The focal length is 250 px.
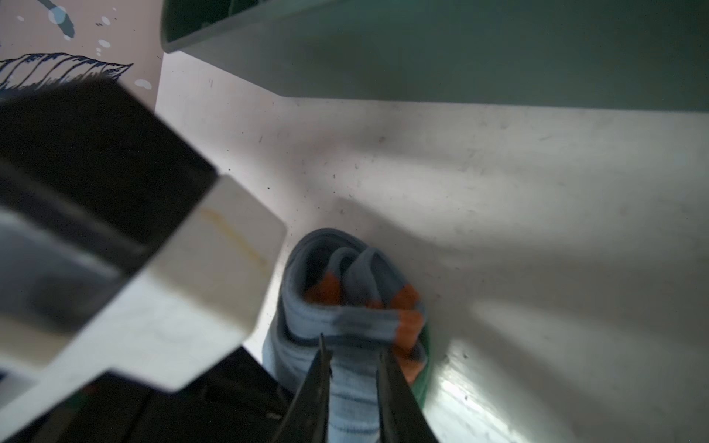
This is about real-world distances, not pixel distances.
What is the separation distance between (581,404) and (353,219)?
0.387 ft

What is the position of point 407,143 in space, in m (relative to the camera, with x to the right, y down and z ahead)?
(0.029, -0.037, 0.130)

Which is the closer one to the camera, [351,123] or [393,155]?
[393,155]

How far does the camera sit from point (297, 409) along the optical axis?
0.06 m

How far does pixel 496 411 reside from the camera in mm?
100

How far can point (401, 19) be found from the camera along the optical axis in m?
0.07

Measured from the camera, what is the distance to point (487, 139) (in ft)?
0.35

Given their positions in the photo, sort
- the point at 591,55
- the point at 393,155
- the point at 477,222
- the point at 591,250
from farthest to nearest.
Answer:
the point at 393,155 → the point at 477,222 → the point at 591,250 → the point at 591,55

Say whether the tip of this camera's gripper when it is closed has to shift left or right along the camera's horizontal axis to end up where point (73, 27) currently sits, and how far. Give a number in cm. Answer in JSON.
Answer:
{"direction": "left", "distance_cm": 50.2}

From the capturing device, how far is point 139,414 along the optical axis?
7.7cm

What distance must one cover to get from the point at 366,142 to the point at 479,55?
0.266 ft

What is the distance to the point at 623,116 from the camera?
0.266 ft

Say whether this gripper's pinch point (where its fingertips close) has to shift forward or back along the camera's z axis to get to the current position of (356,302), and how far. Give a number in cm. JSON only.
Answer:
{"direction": "forward", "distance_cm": 2.5}

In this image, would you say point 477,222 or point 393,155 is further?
point 393,155

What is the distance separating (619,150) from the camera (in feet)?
0.27

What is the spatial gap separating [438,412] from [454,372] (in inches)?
0.80

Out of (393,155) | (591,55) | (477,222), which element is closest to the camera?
(591,55)

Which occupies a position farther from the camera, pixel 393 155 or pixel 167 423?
pixel 393 155

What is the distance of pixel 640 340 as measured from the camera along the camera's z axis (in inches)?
3.04

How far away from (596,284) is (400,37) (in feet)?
0.33

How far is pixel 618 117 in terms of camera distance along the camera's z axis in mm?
82

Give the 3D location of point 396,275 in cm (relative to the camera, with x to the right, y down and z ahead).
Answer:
(2.1, 2.6, 12.0)

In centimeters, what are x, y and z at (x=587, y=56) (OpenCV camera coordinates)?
(5.9, -3.8, 6.2)

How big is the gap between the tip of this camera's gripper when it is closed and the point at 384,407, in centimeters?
2.5

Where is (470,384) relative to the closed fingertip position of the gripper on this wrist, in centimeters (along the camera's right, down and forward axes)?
(5.2, 1.7, 1.3)

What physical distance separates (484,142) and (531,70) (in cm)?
3.5

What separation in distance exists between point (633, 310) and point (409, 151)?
9.8 cm
